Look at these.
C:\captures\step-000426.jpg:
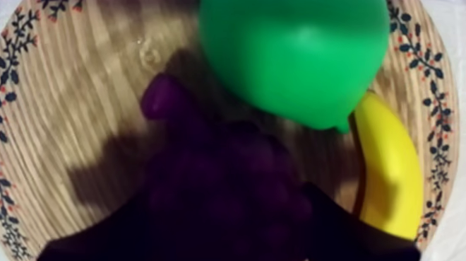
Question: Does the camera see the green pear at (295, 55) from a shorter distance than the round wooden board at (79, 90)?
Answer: yes

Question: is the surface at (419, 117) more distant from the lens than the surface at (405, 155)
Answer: yes

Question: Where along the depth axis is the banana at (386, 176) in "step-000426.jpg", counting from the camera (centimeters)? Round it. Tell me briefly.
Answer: 11 cm, roughly.

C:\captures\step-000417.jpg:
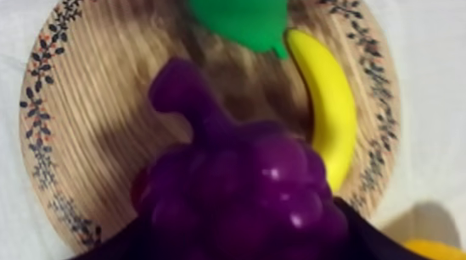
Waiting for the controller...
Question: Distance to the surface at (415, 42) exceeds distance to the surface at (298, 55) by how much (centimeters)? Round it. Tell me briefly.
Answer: Something like 4 cm.

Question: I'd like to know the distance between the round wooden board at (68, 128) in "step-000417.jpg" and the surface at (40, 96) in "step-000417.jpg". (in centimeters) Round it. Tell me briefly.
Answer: The distance is about 3 cm.

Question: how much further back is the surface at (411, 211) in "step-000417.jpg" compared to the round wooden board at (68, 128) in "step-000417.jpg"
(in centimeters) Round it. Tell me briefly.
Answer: The gap is 7 cm.

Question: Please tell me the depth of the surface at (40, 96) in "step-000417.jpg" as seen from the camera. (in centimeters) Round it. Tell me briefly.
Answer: Approximately 21 cm.

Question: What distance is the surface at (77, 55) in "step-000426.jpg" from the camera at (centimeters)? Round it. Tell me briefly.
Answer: The camera is 11 cm from the surface at (77, 55) in "step-000426.jpg".

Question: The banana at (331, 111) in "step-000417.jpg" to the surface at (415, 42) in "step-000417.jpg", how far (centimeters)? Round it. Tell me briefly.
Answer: Roughly 13 cm.

